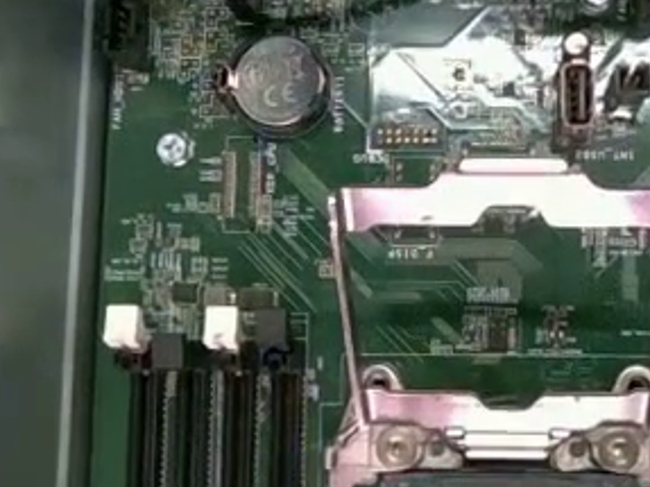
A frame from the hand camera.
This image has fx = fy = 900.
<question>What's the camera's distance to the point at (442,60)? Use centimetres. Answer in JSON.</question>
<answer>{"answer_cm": 20.0}</answer>
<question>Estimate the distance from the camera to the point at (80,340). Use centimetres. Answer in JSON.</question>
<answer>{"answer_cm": 20.3}</answer>
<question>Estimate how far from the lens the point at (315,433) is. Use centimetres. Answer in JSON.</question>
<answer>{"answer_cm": 19.5}</answer>
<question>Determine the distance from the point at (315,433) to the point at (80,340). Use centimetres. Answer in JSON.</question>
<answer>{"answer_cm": 5.5}</answer>
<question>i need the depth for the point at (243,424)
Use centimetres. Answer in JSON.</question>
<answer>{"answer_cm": 19.5}</answer>
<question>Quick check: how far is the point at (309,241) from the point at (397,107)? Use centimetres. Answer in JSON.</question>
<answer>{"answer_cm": 3.6}</answer>
